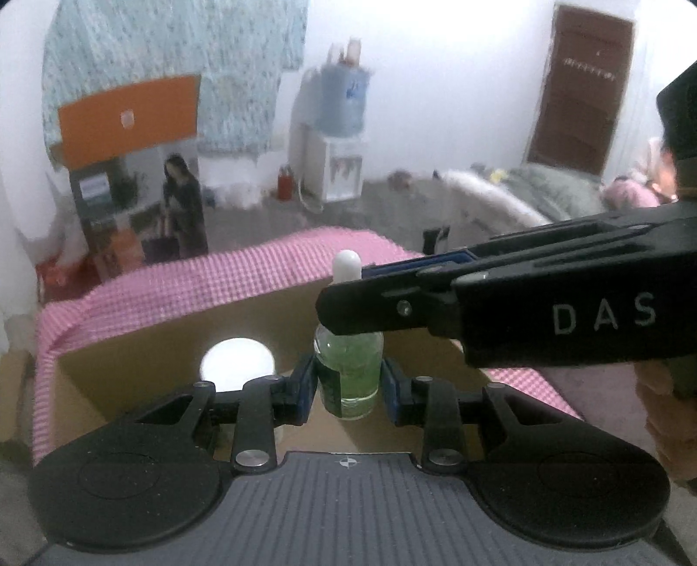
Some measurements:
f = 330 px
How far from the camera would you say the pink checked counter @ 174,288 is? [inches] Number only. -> 15
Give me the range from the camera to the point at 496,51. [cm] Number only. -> 173
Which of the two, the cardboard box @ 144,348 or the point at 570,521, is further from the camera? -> cardboard box @ 144,348
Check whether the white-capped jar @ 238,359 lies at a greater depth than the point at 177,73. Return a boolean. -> false
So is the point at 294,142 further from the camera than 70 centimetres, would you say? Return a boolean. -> true
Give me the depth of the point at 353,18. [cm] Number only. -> 128
